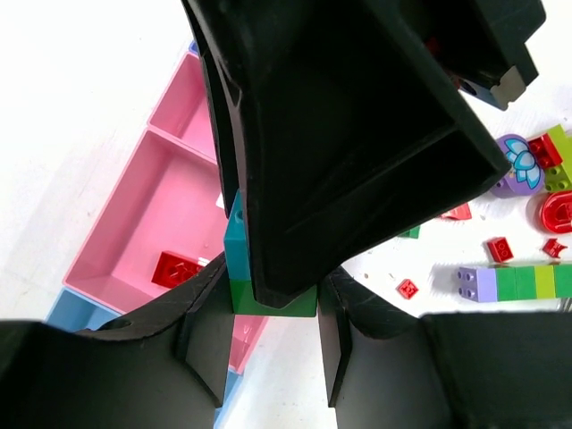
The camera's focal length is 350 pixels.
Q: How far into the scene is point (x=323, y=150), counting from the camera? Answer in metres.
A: 0.078
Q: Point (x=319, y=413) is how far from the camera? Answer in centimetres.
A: 36.2
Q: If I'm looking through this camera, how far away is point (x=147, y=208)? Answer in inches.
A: 14.1
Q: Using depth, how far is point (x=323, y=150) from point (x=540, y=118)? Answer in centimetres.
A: 42.8
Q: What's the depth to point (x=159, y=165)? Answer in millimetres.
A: 350
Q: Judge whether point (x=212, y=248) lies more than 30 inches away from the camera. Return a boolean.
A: False
